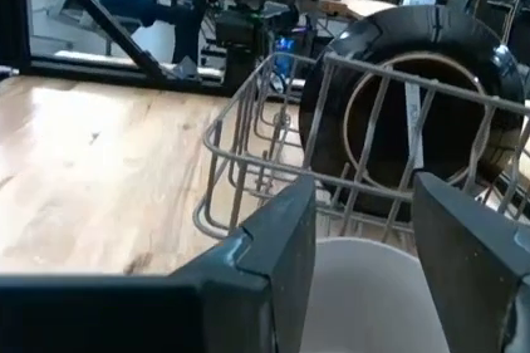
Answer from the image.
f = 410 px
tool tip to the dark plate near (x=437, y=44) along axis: 283 mm
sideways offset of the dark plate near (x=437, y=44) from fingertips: right: 95 mm
